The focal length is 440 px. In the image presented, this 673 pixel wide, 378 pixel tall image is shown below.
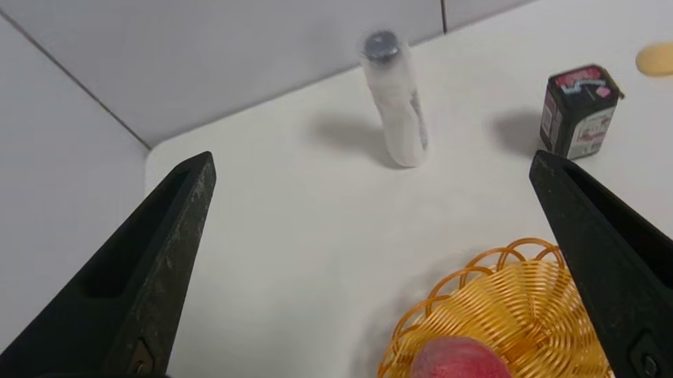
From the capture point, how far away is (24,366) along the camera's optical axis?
0.209 feet

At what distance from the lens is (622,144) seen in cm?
39.6

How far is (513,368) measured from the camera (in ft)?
1.05

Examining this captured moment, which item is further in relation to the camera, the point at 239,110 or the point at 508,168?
the point at 239,110

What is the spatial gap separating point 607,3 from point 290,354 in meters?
0.50

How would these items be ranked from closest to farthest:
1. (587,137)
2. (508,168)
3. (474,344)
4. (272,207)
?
(474,344), (587,137), (508,168), (272,207)

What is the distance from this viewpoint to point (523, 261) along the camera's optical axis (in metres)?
0.33

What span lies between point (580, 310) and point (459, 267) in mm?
100

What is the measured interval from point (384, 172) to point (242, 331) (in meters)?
0.21

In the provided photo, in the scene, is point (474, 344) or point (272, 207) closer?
point (474, 344)

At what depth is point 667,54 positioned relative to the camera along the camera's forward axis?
41.8 cm

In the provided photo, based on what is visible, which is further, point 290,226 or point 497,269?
point 290,226

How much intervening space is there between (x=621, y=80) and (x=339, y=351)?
375mm

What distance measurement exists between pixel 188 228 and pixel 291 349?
1.036 ft

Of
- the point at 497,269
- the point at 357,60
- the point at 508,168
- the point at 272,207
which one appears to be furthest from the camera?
the point at 357,60

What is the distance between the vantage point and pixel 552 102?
35.2 cm

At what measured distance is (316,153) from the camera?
0.49 m

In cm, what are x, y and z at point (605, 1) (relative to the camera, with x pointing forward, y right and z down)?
(48.1, 30.2, -21.1)

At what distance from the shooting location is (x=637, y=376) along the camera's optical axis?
8.2 cm

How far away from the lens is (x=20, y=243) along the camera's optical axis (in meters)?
0.35

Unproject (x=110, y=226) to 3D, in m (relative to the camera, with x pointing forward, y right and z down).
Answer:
(0.460, -0.236, 0.039)

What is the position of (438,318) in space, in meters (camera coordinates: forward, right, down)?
(0.327, 0.075, 0.096)
